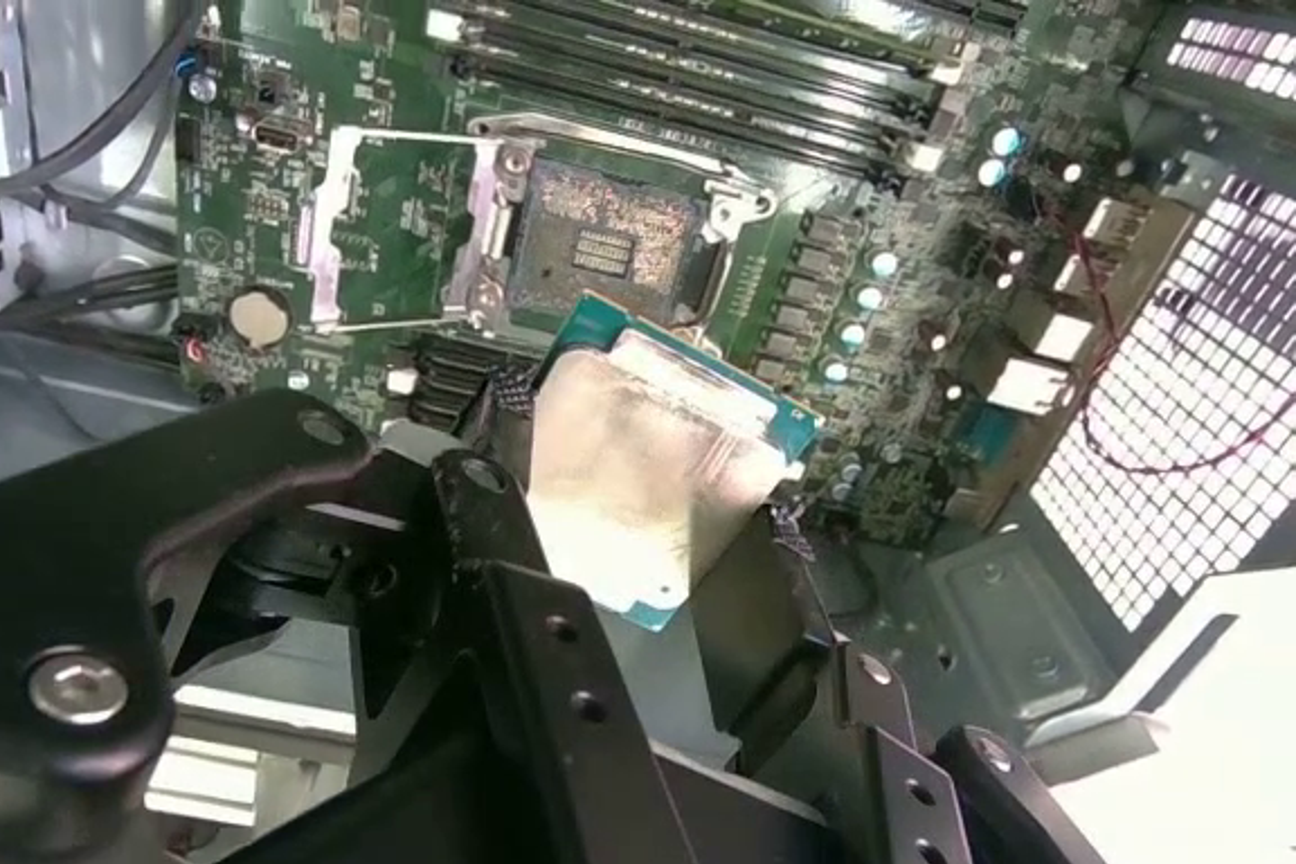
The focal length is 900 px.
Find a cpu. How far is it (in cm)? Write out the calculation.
Pixel: (644, 484)
Edges: (533, 405), (738, 528)
Apparent span = sqrt((738 - 533)**2 + (528 - 405)**2) = 239 px
True span ~ 4.1 cm
Distance = focal length * true span / apparent span = 900 * 4.1 / 239 = 15.4 cm
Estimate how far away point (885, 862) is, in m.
0.080
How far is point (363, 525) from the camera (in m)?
0.103
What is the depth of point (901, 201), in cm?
29.0
